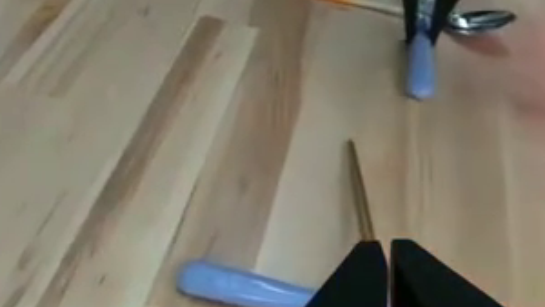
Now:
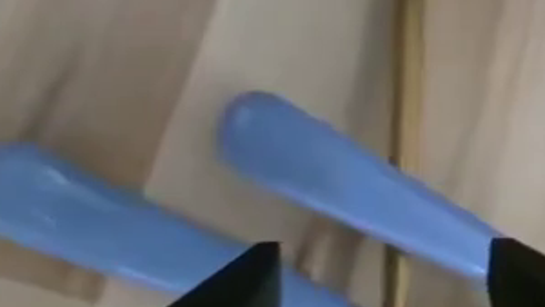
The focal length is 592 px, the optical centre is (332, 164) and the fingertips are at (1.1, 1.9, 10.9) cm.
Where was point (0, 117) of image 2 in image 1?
[193, 252]
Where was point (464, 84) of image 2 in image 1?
[394, 221]
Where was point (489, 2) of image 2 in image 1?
[398, 187]
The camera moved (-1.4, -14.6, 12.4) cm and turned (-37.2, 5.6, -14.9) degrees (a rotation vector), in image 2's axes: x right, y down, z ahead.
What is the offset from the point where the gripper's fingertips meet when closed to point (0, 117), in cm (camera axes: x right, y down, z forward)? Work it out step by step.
Same point in image 1: (193, 252)
Lens distortion: small
Without the rotation = (193, 252) rotated by (37.2, -5.6, 14.9) degrees = (138, -219)
Parallax in y = -219 - 117 = -336 px
Pixels from centre = -219 - 164 = -383 px
Depth = (focal length * move down - pixels from centre * move ahead) / parallax = (592 * (-14.6) - (-383) * 12.4) / (-336) = (-8643.2 - (-4749.2)) / (-336) = -3894 / (-336) = 11.6 cm
Right of the camera = (x - centre x) * depth / focal length = (0 - 332) * 11.6 / 592 = -6.5 cm
Down from the camera = (y - centre y) * depth / focal length = (117 - 164) * 11.6 / 592 = -0.9 cm
From the fingertips = (right, down, depth) - fingertips = (-6.5, -0.9, 11.6) - (1.1, 1.9, 10.9) = (-7.6, -2.8, 0.7) cm
Between the fingers? no
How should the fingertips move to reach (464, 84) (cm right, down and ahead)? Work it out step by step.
Same point in image 1: (394, 221)
Lens distortion: small
Without the rotation = (394, 221) rotated by (37.2, -5.6, 14.9) degrees = (377, -186)
Parallax in y = -186 - 84 = -270 px
Pixels from centre = -186 - 164 = -350 px
Depth = (focal length * move down - pixels from centre * move ahead) / parallax = (592 * (-14.6) - (-350) * 12.4) / (-270) = (-8643.2 - (-4340)) / (-270) = -4303.2 / (-270) = 15.9 cm
Right of the camera = (x - centre x) * depth / focal length = (464 - 332) * 15.9 / 592 = 3.5 cm
Down from the camera = (y - centre y) * depth / focal length = (84 - 164) * 15.9 / 592 = -2.1 cm
From the fingertips = (right, down, depth) - fingertips = (3.5, -2.1, 15.9) - (1.1, 1.9, 10.9) = (2.4, -4.0, 5.0) cm
Between the fingers? no
